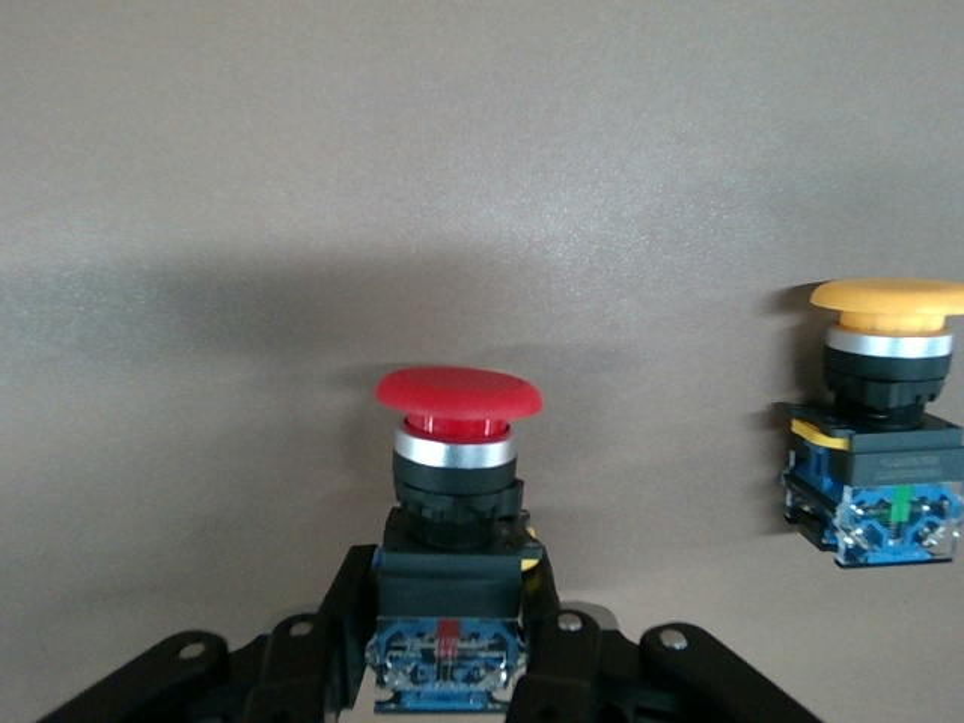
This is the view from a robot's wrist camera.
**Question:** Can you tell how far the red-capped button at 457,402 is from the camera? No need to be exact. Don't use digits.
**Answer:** five inches

